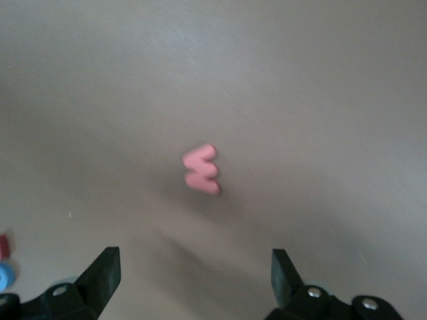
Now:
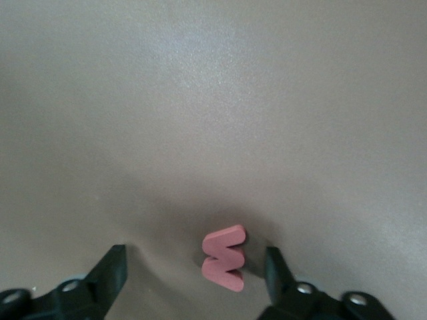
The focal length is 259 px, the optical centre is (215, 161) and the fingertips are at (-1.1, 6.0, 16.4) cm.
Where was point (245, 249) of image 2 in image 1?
[218, 162]
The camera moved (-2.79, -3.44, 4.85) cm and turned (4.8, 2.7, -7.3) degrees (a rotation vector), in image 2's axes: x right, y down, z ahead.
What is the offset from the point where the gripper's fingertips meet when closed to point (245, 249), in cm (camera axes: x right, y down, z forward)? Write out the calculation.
In image 1: (218, 162)
Lens distortion: small
Without the rotation = (218, 162) rotated by (-4.8, -2.7, 7.3) degrees = (204, 183)
Shift in y = 183 − 249 = -66 px
Pixels from centre = 183 − 161 = 22 px
Depth = (focal length × move down − pixels from centre × move ahead) ÷ shift = (259 × (-3.44) − 22 × 4.85) ÷ (-66) = (-890.96 − 106.7) ÷ (-66) = -997.66 ÷ (-66) = 15.1 cm
Right of the camera = (x − centre x) × depth ÷ focal length = (245 − 215) × 15.1 ÷ 259 = 1.7 cm
Down from the camera = (y − centre y) × depth ÷ focal length = (249 − 161) × 15.1 ÷ 259 = 5.1 cm
From the fingertips = (right, down, depth) − fingertips = (1.7, 5.1, 15.1) − (-1.1, 6.0, 16.4) = (2.8, -0.9, -1.3) cm
Between the fingers? maybe
